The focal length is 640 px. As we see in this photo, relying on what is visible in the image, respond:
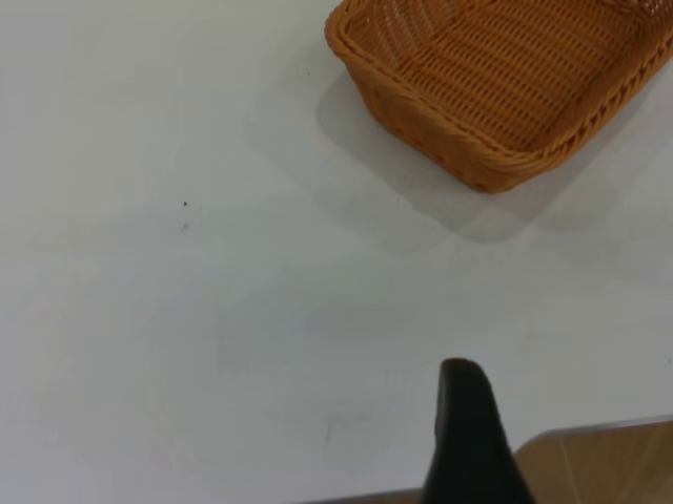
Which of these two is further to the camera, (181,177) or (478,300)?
(181,177)

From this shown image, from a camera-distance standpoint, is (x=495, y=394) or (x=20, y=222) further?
(x=20, y=222)

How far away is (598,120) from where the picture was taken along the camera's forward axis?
415 millimetres

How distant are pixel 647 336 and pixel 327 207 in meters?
0.245

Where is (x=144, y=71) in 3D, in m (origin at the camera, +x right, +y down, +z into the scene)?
(-0.172, -0.163, 0.561)

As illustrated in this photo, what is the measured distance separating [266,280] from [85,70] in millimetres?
262

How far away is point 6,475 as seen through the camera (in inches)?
16.12

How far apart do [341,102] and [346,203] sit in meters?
0.101

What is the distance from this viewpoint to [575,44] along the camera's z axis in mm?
536

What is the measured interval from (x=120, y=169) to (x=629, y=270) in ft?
1.294

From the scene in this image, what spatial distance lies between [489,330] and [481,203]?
0.105 metres

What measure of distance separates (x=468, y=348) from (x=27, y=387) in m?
0.298

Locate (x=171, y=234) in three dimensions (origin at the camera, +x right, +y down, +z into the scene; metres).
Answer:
(-0.130, -0.019, 0.487)

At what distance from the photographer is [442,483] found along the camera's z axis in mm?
83

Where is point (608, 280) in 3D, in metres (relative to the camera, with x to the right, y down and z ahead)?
(0.190, 0.015, 0.467)

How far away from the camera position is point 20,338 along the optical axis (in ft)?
1.479

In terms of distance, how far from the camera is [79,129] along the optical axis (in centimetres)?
53.3

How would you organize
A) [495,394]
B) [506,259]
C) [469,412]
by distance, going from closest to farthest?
1. [469,412]
2. [495,394]
3. [506,259]

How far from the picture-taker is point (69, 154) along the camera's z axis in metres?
0.522

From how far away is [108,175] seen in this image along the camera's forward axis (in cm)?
51.2

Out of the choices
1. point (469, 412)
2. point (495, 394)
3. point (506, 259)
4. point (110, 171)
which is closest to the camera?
point (469, 412)

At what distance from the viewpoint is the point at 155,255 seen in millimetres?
479

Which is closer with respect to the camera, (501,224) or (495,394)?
(495,394)
